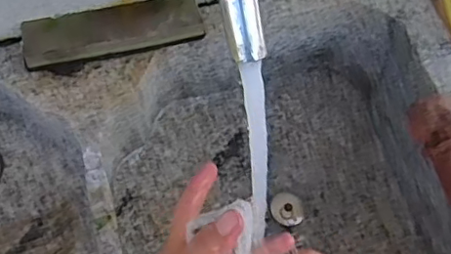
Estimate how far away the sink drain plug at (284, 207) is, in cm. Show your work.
Edges: (269, 209), (304, 209)
Actual span ≈ 4.7 cm
Span in the image = 304 - 269 = 35 px
Focal length ≈ 550 px
Depth = focal length * actual span / span in the image = 550 * 4.7 / 35 = 73.9 cm
